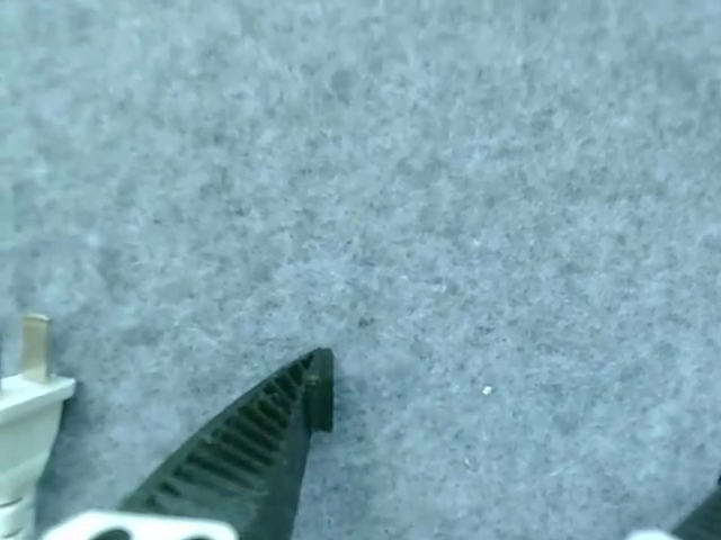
The point at 670,109 is at a depth of 12.2 cm.
The scene depth at the point at 581,176 is 12.2 cm.
The point at 210,242 sits 11.8 cm from the camera.
The distance from the camera to the point at 170,134 comes out to 11.6 cm.
From the lens, the point at 445,133 is about 11.9 cm away.
